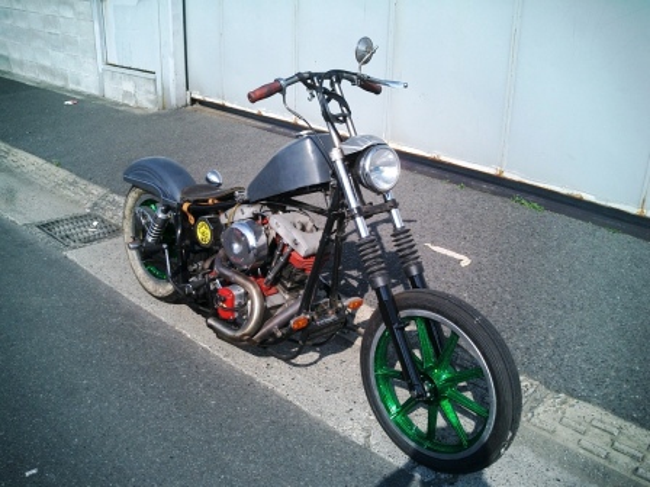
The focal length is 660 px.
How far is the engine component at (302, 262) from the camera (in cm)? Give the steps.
Edges: (289, 257), (312, 265)
Actual size ~ 9.8 cm
Apparent size = sqrt((312 - 289)**2 + (265 - 257)**2) = 24 px
Depth = focal length * actual size / apparent size = 660 * 9.8 / 24 = 269.5 cm
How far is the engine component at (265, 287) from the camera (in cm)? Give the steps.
Edges: (260, 277), (271, 295)
Actual size ~ 8.9 cm
Apparent size = sqrt((271 - 260)**2 + (295 - 277)**2) = 21 px
Depth = focal length * actual size / apparent size = 660 * 8.9 / 21 = 279.7 cm
